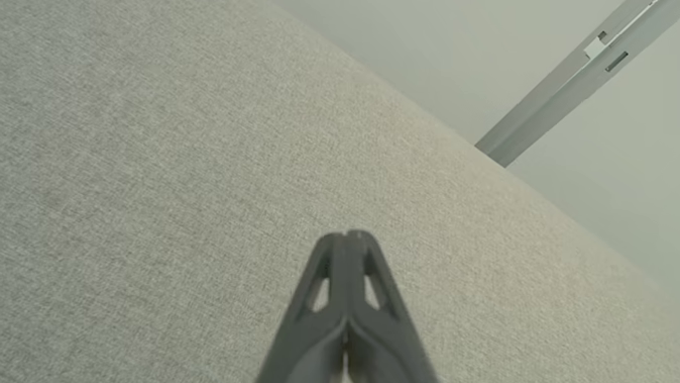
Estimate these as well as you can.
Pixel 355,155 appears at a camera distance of 13.4 inches.
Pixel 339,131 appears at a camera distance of 13.8 inches.
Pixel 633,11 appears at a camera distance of 27.2 inches.
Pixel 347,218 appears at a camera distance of 11.4 inches.
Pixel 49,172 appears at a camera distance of 8.0 inches.
